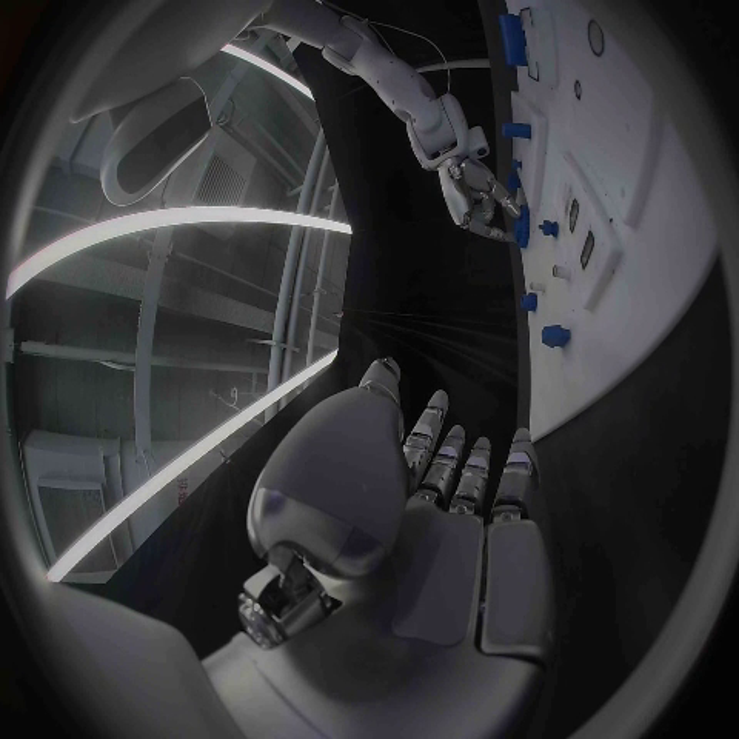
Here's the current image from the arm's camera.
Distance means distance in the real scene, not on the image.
Based on this photo, what's the distance between the spot at pixel x=416, y=342 and the spot at pixel x=304, y=196? Use a full sentence.

Taking depth into account, the spot at pixel x=416, y=342 and the spot at pixel x=304, y=196 are 241 centimetres apart.

Based on this photo, what's the distance between the spot at pixel x=444, y=300 and the spot at pixel x=230, y=345? Use a full sentence.

Taking depth into account, the spot at pixel x=444, y=300 and the spot at pixel x=230, y=345 are 219 centimetres apart.

Based on this photo, what's the distance between the spot at pixel x=185, y=373 and the spot at pixel x=280, y=364? Use a full sentence.

Taking depth into account, the spot at pixel x=185, y=373 and the spot at pixel x=280, y=364 are 110 centimetres apart.

